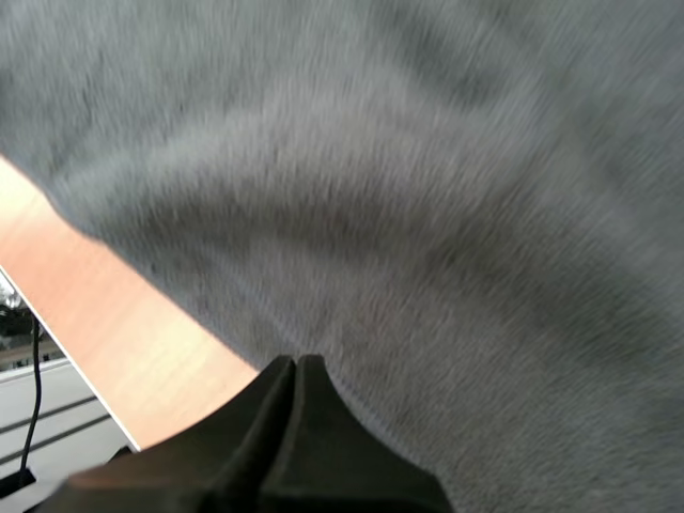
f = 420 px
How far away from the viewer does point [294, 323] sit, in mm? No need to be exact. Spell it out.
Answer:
One hundred fifty-six millimetres
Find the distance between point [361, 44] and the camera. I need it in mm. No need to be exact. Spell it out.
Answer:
One hundred fifty-two millimetres
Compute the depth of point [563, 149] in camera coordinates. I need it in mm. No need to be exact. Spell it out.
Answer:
One hundred thirty-six millimetres
